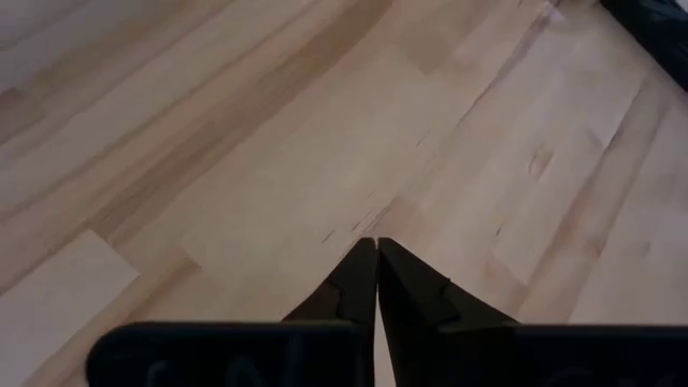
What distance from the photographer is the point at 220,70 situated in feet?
0.850

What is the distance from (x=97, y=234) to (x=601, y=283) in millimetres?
409

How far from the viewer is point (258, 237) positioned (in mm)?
240

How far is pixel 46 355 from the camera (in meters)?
0.192

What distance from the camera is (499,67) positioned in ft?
1.130

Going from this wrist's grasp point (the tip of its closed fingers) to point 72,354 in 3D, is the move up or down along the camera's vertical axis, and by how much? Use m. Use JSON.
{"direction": "down", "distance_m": 0.070}

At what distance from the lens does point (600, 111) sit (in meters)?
0.374

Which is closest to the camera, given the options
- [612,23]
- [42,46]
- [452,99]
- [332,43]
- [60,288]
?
[60,288]

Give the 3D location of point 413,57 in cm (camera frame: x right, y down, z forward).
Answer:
(6.1, -12.7, 31.5)

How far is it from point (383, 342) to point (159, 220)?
0.174 meters

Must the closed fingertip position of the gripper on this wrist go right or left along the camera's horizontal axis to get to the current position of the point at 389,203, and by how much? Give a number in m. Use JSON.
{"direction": "right", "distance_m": 0.024}

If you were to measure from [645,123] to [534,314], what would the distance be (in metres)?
0.278

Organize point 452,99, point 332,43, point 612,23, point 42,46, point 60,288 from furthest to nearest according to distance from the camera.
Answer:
point 612,23 > point 452,99 > point 332,43 > point 42,46 > point 60,288

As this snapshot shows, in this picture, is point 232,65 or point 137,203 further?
point 232,65

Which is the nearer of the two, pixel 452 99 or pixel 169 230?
pixel 169 230

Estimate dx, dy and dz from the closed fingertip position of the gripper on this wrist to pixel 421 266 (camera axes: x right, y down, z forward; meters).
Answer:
(0.008, -0.002, -0.025)

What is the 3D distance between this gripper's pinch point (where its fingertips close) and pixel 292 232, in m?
0.146

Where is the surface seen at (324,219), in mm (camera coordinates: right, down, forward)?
(-16, 17, 256)

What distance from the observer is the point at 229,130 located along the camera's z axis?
25.1cm

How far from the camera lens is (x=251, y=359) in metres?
0.035

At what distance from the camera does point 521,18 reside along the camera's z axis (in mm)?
371

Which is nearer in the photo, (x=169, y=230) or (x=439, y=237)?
(x=169, y=230)

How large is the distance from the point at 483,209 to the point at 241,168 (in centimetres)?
20.2

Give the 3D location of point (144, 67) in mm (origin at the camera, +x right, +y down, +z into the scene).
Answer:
(-142, -92, 243)

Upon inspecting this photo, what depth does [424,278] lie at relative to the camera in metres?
0.076

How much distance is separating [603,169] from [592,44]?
154 millimetres

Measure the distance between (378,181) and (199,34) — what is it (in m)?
0.176
